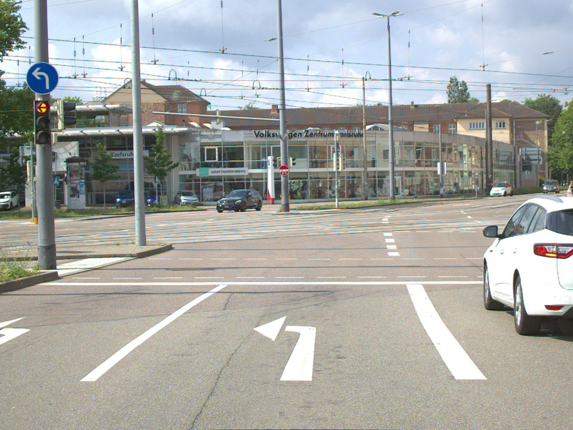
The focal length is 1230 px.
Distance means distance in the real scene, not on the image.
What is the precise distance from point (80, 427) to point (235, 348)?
387cm

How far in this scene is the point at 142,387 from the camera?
9373 mm

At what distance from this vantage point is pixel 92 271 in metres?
22.4

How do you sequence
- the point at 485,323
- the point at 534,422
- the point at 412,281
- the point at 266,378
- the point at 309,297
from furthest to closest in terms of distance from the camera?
the point at 412,281
the point at 309,297
the point at 485,323
the point at 266,378
the point at 534,422

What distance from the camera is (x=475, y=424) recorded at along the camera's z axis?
26.0ft

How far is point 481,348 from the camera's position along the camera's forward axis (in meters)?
11.7

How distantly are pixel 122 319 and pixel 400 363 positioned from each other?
4508 mm

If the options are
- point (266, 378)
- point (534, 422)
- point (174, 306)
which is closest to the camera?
point (534, 422)

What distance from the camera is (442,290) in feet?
60.8

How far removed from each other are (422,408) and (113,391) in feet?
7.62

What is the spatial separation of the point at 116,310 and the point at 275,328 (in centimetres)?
263

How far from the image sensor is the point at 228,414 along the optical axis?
8.36 m

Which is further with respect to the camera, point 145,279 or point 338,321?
point 145,279

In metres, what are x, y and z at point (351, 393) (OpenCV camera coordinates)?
(0.48, 1.31, 9.08)

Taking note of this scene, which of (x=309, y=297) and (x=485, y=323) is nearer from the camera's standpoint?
(x=485, y=323)

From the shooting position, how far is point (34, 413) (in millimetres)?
8315

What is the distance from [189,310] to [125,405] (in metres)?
6.65

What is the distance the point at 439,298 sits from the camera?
674 inches

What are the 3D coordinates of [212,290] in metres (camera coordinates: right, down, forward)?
(-1.10, 1.11, 18.22)

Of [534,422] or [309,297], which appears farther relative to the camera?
[309,297]

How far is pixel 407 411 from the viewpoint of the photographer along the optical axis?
842 centimetres

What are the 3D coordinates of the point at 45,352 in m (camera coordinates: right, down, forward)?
(-2.25, 1.27, 11.45)

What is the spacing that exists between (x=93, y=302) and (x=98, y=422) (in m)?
8.28
